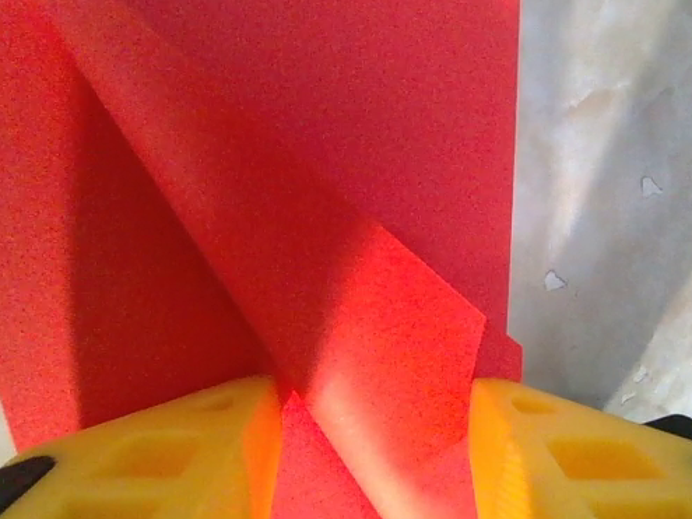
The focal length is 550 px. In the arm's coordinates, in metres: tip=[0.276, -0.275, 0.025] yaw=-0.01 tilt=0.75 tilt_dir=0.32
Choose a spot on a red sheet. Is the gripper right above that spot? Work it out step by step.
Red sheet: at (105, 318)
Going straight down, the gripper lands at: (372, 404)
Error right in the image ≈ -0.037 m
Error up in the image ≈ 0.023 m
Image right, in the arm's axes = (cos(yaw), sin(yaw)) = (cos(-0.01), sin(-0.01)) = (1.000, -0.010)
Image up, in the arm's axes = (-sin(yaw), cos(yaw)) = (0.010, 1.000)
Move = error right × image right + error up × image up = -0.037 × (1.000, -0.010) + 0.023 × (0.010, 1.000) = (-0.037, 0.023) m
Target = tip + move = (0.276, -0.275) + (-0.037, 0.023) = (0.239, -0.252) m
Distance to move = √((-0.037)² + 0.023²) = 0.044 m
Lined up (within 0.02 m)? 0.044 ≥ 0.02, so no
